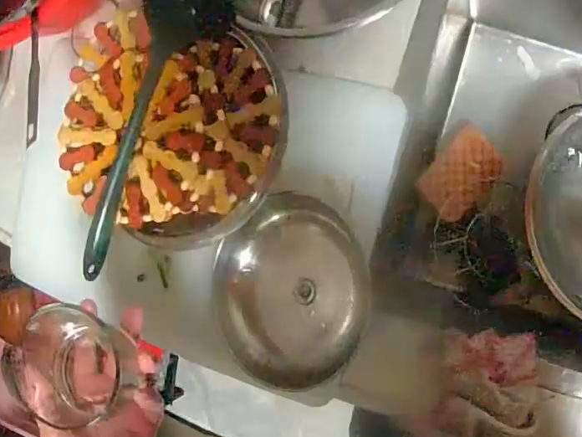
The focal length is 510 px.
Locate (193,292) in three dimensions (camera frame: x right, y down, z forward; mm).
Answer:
(-104, 76, 527)

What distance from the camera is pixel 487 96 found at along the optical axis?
0.614 metres

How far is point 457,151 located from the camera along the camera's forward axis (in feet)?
2.031

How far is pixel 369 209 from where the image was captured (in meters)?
0.475

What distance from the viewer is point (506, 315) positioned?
0.604m

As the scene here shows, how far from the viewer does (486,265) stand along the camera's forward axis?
61.2 cm

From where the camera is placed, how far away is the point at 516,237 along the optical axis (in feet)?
2.004

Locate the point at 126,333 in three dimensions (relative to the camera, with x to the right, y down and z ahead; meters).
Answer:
(-0.129, 0.086, 0.373)

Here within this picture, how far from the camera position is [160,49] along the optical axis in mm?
454

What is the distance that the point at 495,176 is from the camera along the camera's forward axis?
615 mm

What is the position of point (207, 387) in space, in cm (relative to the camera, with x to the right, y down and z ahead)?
(-24.2, 45.8, 135.3)

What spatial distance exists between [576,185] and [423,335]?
0.861 feet

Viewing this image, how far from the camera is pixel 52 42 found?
0.599 m
